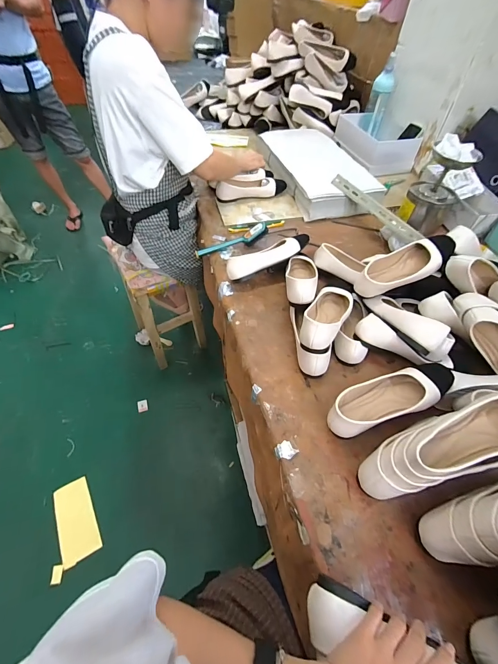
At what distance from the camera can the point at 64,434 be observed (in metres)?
1.20

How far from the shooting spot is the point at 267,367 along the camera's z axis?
2.073 feet

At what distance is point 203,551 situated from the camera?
101.8 cm

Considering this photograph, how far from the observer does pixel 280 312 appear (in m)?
0.73

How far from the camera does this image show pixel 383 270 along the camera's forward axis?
713 mm

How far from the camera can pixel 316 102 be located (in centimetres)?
120.2

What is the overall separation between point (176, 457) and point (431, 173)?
1.36 meters

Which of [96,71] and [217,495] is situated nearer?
[96,71]

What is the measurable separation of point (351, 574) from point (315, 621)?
0.10m

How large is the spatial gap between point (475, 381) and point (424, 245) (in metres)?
0.32

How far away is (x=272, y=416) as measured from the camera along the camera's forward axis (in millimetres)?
565

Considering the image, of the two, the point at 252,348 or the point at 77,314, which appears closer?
the point at 252,348

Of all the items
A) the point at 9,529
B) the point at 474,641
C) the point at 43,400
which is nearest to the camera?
the point at 474,641

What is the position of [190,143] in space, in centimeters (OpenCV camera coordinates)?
(-15.3, -49.4, 78.1)

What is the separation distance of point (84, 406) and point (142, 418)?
251 millimetres

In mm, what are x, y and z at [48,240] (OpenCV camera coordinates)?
(-1315, -601, 1955)

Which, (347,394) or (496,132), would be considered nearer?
(347,394)

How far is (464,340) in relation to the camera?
0.61 metres

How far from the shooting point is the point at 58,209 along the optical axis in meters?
2.19

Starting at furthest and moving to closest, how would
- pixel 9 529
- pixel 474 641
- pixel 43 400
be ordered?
pixel 43 400, pixel 9 529, pixel 474 641

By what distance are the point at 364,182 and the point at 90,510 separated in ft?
4.88

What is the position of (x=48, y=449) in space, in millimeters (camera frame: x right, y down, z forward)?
(-784, 460, 1161)

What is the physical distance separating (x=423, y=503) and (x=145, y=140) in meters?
0.97
